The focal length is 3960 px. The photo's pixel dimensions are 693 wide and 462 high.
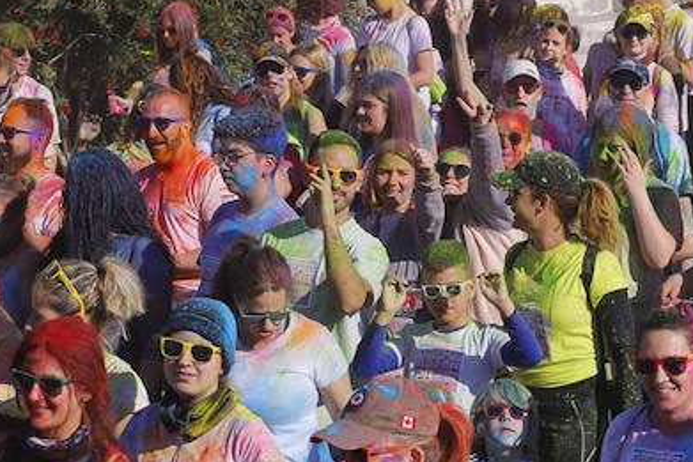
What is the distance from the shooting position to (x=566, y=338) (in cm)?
1324

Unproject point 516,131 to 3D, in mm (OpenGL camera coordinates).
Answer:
(744, 434, -17340)

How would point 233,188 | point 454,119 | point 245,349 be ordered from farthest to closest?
point 454,119 > point 233,188 > point 245,349

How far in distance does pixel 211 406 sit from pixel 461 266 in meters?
2.46

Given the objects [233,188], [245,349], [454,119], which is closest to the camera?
[245,349]

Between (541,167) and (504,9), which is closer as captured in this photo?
(541,167)

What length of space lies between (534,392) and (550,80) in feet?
24.1

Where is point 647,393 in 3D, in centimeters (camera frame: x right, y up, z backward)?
(79, -43, -1047)

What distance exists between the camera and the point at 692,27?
77.0ft

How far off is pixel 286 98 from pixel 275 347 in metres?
7.14

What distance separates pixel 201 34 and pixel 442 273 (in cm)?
1349

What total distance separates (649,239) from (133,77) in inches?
462

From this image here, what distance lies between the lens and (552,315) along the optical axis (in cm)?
1329

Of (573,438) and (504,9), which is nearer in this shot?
(573,438)

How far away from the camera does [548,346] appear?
520 inches

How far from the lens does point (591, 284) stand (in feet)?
44.2

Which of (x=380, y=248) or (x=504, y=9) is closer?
(x=380, y=248)

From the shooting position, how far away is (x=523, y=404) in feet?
38.4

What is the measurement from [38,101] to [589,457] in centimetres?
438

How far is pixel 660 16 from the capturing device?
2304 cm

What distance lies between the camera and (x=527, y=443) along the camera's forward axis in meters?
12.0

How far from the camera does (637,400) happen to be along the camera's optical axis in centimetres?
1352

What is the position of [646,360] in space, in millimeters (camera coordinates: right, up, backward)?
(782, -338, -10369)
